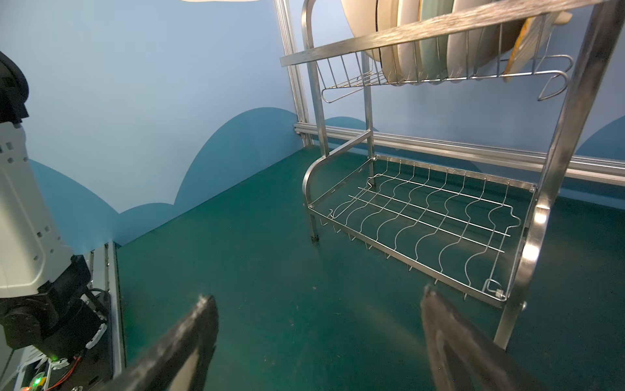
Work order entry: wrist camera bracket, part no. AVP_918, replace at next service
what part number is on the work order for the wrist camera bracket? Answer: The part number is AVP_918.
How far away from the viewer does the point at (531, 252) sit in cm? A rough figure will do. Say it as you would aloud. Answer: Twenty centimetres
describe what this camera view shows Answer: A two-tier metal rack with plates standing on its upper tier sits on a dark green surface against blue walls, with part of a white and black machine at the left and two blurred gripper fingers at the bottom.
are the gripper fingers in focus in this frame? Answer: No, the fingers at the bottom edge are blurry.
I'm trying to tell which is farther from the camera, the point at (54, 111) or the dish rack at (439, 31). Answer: The point at (54, 111)
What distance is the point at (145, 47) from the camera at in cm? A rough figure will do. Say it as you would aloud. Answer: Fifty-six centimetres
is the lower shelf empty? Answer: Yes, nothing on it.
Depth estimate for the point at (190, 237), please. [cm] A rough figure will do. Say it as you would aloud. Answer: Fifty-seven centimetres
